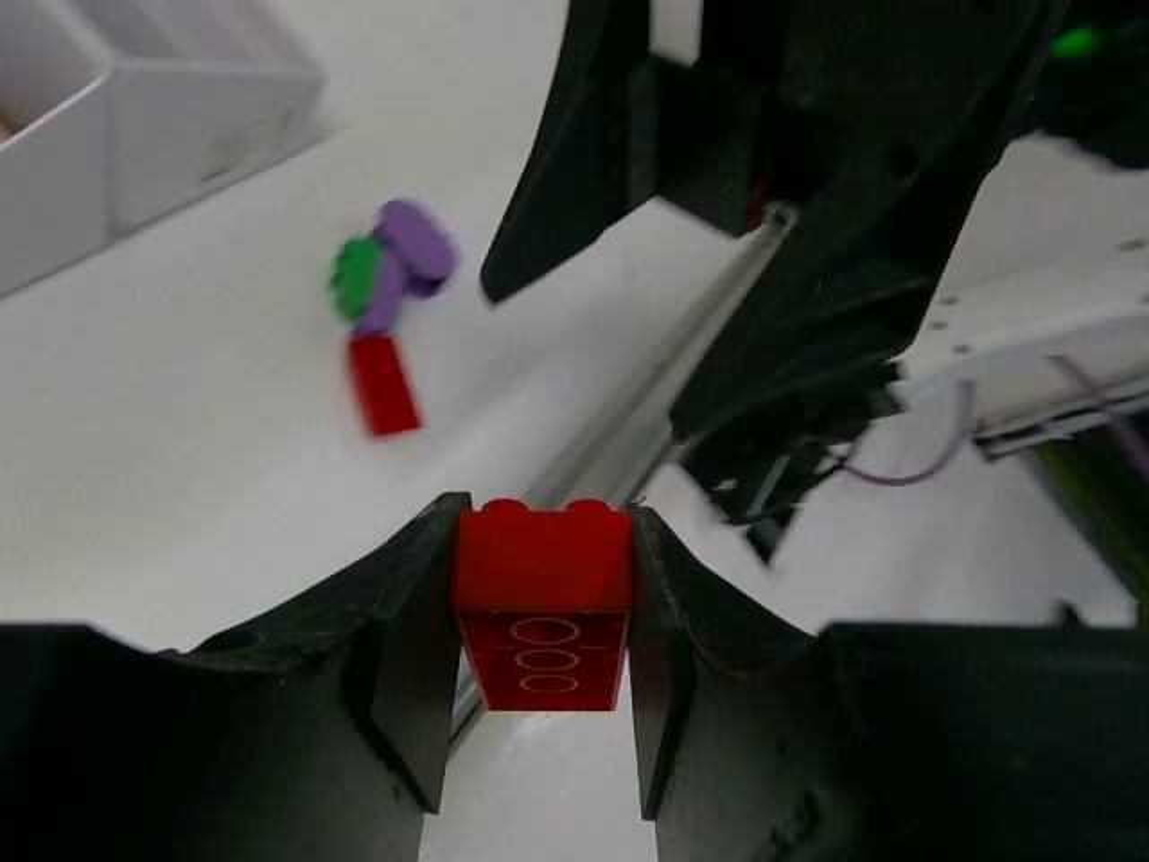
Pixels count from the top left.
<question>Is the red lego at 385,395 most distant from the right or left edge of the photo? Return JSON.</question>
<answer>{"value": "right"}</answer>
<question>Starting from the middle of the photo, should the arm slide left or right to touch the red lego at 385,395? Return JSON.</question>
<answer>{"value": "left"}</answer>
